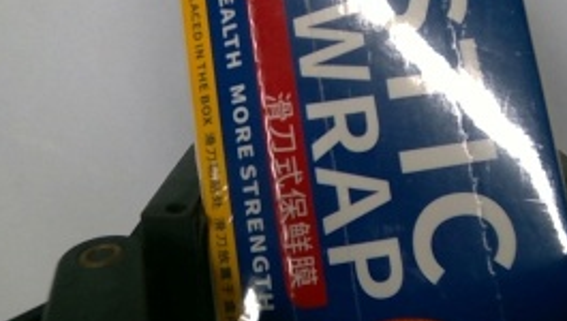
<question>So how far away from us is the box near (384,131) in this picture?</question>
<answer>The depth is 6.9 cm.</answer>
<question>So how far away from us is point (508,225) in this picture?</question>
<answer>The depth is 6.6 cm.</answer>
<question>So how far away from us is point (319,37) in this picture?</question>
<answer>The depth is 7.0 cm.</answer>
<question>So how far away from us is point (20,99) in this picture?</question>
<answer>The depth is 13.5 cm.</answer>
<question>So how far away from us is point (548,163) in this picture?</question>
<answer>The depth is 6.5 cm.</answer>
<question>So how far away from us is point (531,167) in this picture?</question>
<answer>The depth is 6.5 cm.</answer>
